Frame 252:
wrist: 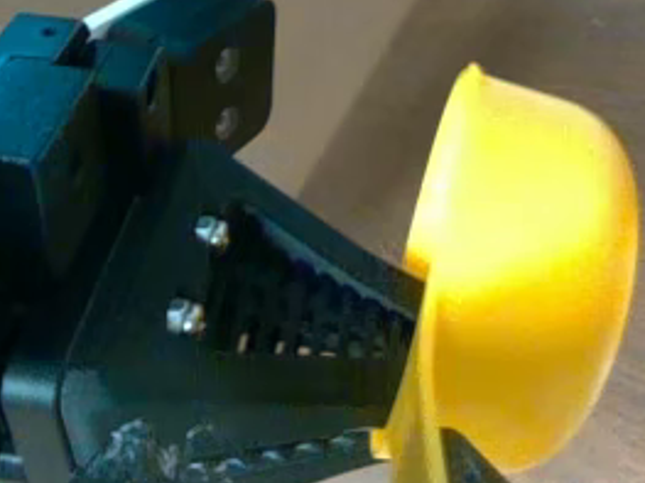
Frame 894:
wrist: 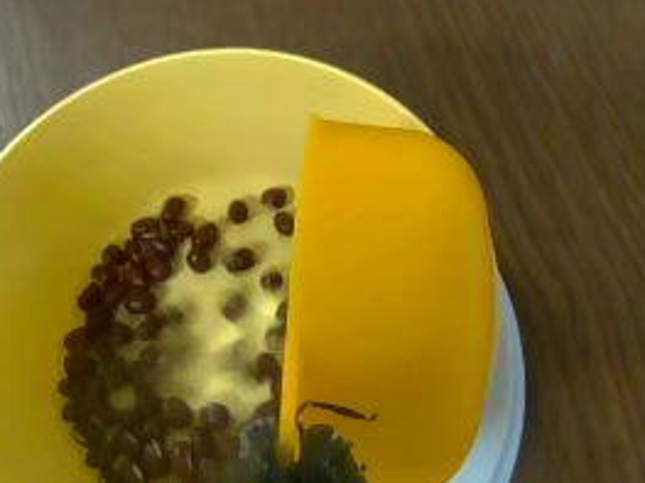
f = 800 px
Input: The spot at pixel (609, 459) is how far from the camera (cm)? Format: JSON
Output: {"value_cm": 23.2}
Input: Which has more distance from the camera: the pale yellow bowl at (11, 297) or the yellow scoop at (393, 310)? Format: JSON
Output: {"value": "pale yellow bowl"}
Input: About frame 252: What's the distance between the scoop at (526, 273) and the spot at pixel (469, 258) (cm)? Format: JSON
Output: {"value_cm": 0.8}
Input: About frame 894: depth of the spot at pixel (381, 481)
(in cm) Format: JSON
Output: {"value_cm": 11.9}
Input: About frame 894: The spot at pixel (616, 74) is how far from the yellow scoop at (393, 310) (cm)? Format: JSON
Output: {"value_cm": 20.3}
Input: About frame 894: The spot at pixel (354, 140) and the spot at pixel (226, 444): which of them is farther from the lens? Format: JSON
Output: {"value": "spot at pixel (226, 444)"}
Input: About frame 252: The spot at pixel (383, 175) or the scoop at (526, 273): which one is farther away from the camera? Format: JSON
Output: {"value": "spot at pixel (383, 175)"}
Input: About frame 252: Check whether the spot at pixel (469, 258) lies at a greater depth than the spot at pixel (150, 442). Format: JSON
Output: {"value": true}
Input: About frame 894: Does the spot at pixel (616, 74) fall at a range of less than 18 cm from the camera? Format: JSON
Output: {"value": false}
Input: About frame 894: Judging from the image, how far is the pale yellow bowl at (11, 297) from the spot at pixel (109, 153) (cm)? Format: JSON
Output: {"value_cm": 4.3}
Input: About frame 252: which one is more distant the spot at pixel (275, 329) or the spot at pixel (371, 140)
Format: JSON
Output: {"value": "spot at pixel (371, 140)"}
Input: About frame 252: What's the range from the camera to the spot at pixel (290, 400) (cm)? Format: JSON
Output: {"value_cm": 13.1}
